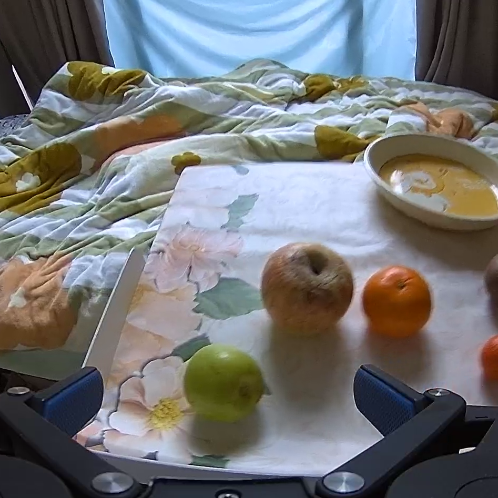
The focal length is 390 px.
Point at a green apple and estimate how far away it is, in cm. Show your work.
Position in the image: (223, 382)
Opposite edges: (184, 374), (263, 392)
Apparent size = √((263 − 184)² + (392 − 374)²) = 81 px
Actual size ≈ 5.3 cm
Distance from the camera = focal length × actual size / apparent size = 390 × 5.3 / 81 = 25.5 cm
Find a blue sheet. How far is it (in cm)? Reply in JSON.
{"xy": [311, 2], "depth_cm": 125.2}
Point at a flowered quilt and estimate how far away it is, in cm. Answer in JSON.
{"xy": [4, 261], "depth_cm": 72.5}
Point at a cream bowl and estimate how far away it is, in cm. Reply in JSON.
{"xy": [384, 149], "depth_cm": 45.2}
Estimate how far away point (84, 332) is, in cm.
63.0
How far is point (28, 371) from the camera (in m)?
0.683
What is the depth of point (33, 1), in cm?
109.4
